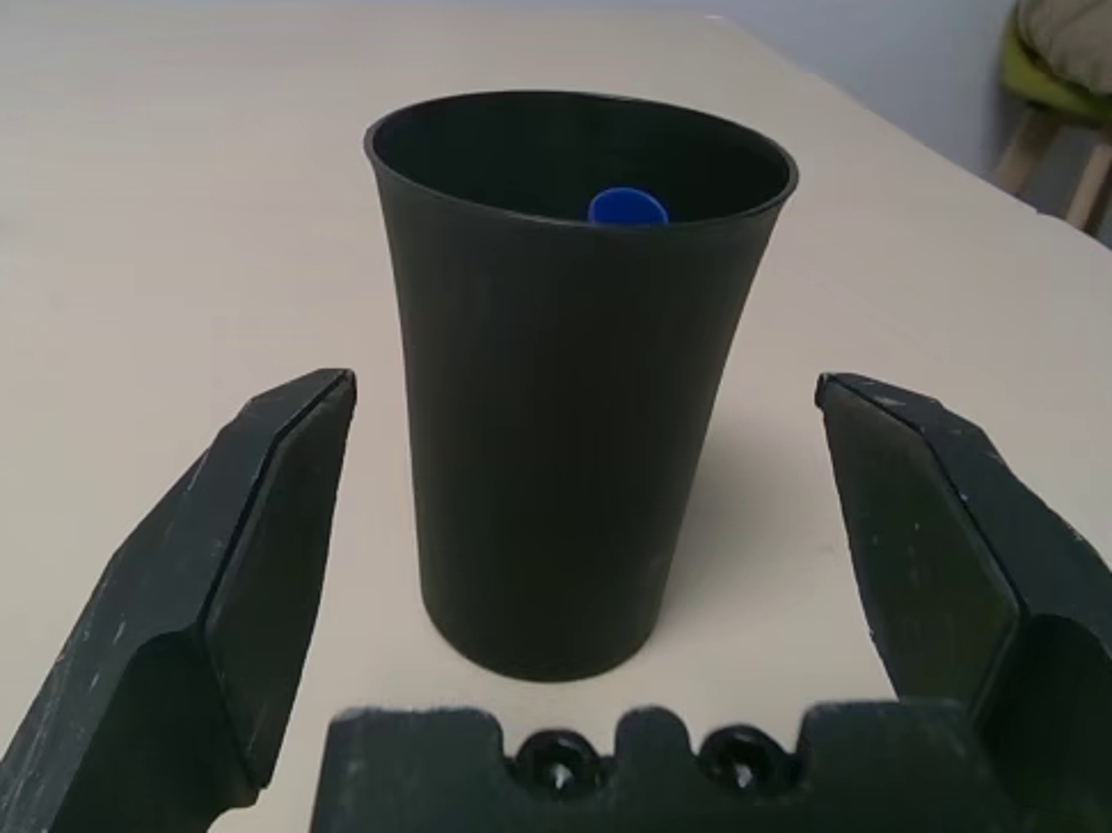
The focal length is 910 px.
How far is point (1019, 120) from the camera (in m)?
1.53
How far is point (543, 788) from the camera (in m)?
0.06
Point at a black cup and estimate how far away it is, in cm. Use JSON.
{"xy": [566, 339], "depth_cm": 15.4}
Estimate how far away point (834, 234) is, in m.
0.46
